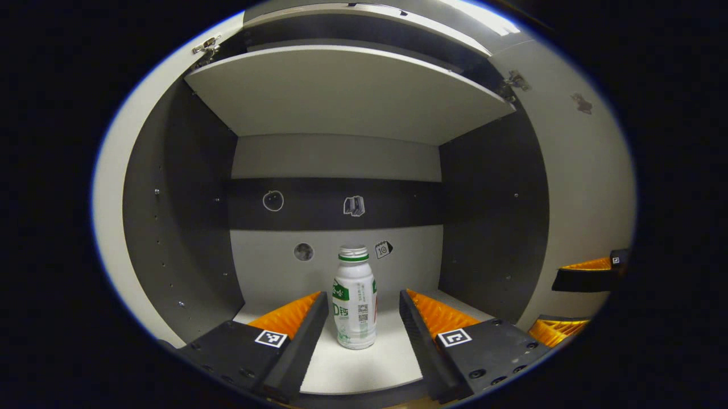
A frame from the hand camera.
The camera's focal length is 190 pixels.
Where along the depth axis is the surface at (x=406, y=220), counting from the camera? 39.7 centimetres
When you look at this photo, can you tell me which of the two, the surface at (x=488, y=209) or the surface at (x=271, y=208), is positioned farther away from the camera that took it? the surface at (x=271, y=208)
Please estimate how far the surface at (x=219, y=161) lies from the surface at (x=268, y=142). 12.1 centimetres
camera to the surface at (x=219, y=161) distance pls 25.4 centimetres
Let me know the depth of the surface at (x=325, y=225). 35.6 centimetres
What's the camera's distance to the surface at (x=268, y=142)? 33.6 centimetres
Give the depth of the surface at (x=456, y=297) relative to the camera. 35.0 centimetres
